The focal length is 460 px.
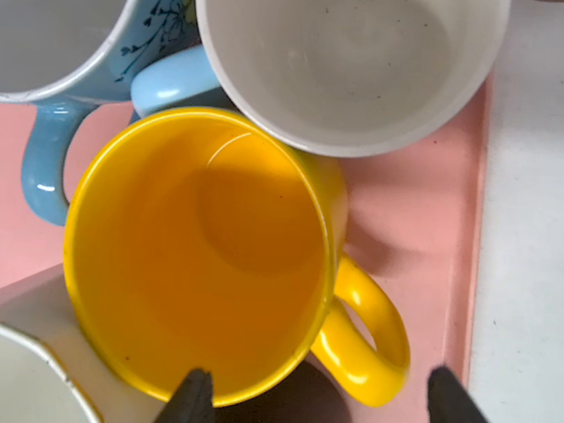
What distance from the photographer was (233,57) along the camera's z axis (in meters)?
0.129

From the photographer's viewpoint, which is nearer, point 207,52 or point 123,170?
point 207,52

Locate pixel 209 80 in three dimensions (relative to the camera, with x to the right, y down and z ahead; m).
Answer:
(-0.021, -0.037, 0.136)

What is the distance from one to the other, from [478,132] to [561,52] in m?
0.052

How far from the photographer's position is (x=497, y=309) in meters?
0.226

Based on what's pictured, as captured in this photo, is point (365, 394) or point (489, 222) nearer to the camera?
point (365, 394)

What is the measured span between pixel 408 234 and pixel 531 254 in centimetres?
5.8

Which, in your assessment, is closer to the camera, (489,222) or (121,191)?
(121,191)

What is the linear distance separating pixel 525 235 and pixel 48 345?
196mm

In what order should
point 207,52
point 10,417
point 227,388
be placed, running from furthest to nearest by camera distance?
1. point 10,417
2. point 227,388
3. point 207,52

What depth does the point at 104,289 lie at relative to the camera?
0.156 m

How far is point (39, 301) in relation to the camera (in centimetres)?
15.5

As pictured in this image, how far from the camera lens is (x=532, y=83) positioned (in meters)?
0.205

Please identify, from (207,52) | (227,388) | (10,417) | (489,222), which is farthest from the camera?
(489,222)

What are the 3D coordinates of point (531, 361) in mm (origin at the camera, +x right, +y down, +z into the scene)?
(119, 65, 227)

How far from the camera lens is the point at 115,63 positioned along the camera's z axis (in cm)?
13.6

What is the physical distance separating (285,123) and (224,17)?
3.4cm

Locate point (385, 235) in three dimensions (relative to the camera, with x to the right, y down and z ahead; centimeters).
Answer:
(5.1, 1.0, 22.7)

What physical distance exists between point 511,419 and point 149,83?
0.716 feet

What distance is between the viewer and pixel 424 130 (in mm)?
117

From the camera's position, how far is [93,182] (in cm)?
14.3

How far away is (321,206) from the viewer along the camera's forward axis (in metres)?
0.130

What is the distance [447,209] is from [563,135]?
0.063m
